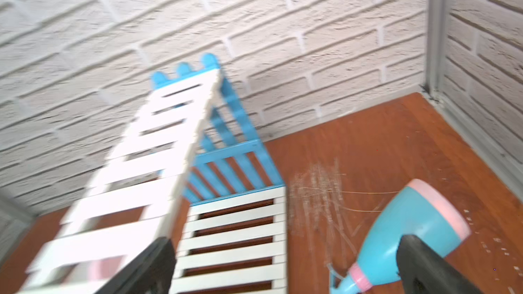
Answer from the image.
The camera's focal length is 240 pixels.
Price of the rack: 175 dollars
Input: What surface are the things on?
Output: A reddish-brown, wood-like surface
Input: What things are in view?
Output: A blue-and-white slatted rack, a teal and pink object, dark gripper tips and a white brick-patterned wall.
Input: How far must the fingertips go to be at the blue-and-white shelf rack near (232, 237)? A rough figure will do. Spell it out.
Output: Forty centimetres
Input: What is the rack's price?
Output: The rack's price is 175 dollars.
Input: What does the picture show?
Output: A blue-and-white slatted rack and a teal and pink object sit on a brown surface in front of a white brick-patterned wall.
